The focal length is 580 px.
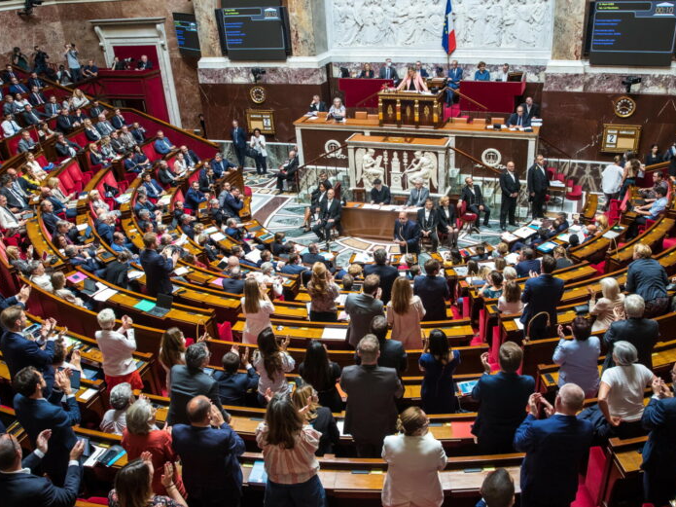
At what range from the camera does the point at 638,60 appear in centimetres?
1327

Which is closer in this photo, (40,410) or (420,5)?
(40,410)

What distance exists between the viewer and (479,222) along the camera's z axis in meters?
12.6

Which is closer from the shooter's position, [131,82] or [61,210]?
[61,210]

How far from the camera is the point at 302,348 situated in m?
6.11

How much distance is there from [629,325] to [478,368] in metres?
1.68

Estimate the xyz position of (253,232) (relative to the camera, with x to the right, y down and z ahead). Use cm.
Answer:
(-167, -42, 1159)

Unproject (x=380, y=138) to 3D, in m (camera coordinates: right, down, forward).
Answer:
(1.04, -2.77, 13.96)

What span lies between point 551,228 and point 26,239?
8900mm

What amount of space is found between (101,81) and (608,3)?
15.2m

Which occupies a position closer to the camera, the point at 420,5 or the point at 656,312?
the point at 656,312

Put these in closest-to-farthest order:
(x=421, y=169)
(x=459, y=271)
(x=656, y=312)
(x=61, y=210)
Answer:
(x=656, y=312)
(x=459, y=271)
(x=61, y=210)
(x=421, y=169)

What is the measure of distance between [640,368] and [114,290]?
235 inches

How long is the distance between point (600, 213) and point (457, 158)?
16.2ft

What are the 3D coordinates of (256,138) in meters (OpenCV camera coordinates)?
(-2.34, -3.31, 16.85)

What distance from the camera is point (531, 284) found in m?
5.48

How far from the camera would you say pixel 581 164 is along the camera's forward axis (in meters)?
14.5

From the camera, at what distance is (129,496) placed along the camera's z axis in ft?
10.1

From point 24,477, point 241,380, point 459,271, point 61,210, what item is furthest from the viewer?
point 61,210

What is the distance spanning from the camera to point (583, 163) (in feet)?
47.7

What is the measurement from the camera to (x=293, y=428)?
3.40 metres

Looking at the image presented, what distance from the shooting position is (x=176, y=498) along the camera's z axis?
3.58 meters

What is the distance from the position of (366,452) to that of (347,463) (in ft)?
0.98
